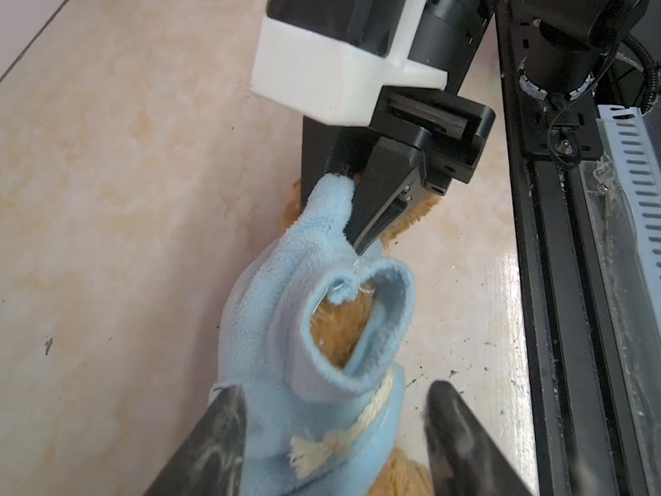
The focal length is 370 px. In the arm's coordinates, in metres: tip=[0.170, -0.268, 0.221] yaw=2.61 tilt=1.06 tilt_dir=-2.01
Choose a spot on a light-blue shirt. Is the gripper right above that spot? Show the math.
Light-blue shirt: at (272, 339)
Going straight down, the gripper lands at: (372, 440)
Offset right in the picture ~ -0.028 m
Offset up in the picture ~ 0.025 m
Picture right, in the arm's axes = (cos(yaw), sin(yaw)) = (cos(2.61), sin(2.61)) = (-0.862, 0.507)
Picture up, in the arm's axes = (-sin(yaw), cos(yaw)) = (-0.507, -0.862)
Move = offset right * picture right + offset up * picture up = -0.028 * (-0.862, 0.507) + 0.025 * (-0.507, -0.862) = (0.011, -0.036) m
New position = tip + move = (0.170, -0.268) + (0.011, -0.036) = (0.181, -0.304) m
Distance to move = sqrt(0.011**2 + (-0.036)**2) = 0.038 m
Lined up (within 0.02 m)? 0.038 >= 0.02, so no
